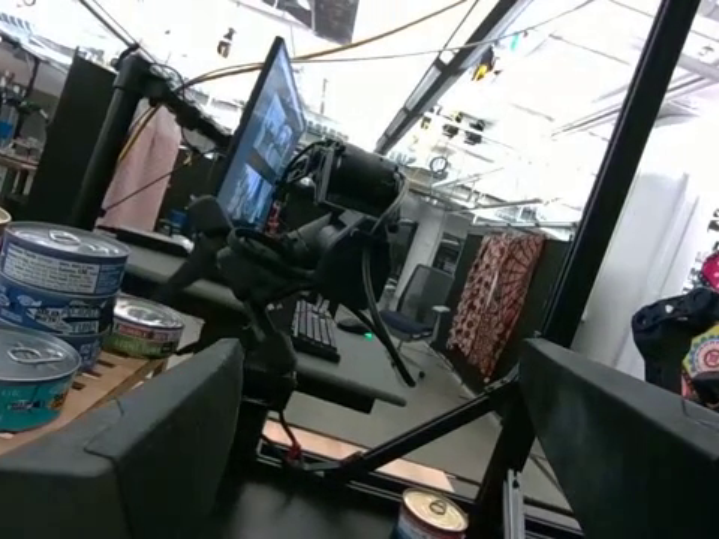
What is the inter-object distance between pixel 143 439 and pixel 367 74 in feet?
15.587

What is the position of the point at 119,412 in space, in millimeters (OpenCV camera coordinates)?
(-35, 21, 68)

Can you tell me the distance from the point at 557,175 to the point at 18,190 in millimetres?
4925

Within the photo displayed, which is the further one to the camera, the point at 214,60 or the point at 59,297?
the point at 214,60

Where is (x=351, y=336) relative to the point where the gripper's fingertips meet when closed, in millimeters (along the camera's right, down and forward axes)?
(-30, 167, 1254)

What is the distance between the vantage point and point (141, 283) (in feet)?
3.093

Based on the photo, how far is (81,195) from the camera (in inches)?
37.96

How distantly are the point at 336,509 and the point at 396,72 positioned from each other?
13.874 ft

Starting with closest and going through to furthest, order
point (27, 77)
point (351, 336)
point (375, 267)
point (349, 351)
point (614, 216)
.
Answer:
point (375, 267), point (614, 216), point (349, 351), point (351, 336), point (27, 77)

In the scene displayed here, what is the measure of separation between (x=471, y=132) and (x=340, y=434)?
15.645ft

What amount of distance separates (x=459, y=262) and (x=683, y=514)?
5.497 metres

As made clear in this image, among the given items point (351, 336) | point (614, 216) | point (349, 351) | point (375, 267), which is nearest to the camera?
point (375, 267)

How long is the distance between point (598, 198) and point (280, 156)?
33.40 inches

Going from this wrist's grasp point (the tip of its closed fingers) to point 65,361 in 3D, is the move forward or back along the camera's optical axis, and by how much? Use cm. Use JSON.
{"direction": "forward", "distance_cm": 18.8}

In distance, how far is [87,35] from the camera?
14.461 feet

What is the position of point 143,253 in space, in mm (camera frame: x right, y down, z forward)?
(-487, -35, 1069)

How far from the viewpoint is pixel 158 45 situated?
446.6 centimetres

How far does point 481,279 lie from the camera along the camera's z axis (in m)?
5.116

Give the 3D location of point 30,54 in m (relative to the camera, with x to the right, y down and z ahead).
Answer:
(-2.973, -1.943, 4.240)

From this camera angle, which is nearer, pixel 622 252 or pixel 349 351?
pixel 349 351

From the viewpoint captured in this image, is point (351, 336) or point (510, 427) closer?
point (510, 427)

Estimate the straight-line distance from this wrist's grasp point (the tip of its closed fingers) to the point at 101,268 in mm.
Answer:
302

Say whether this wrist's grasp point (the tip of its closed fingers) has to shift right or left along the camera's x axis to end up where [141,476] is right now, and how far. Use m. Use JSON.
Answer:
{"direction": "left", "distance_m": 0.034}

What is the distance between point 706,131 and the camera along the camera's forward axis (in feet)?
11.958

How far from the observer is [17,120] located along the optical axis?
3.991m

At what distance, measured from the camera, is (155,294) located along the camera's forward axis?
3.082 feet

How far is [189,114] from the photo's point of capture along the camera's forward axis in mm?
1128
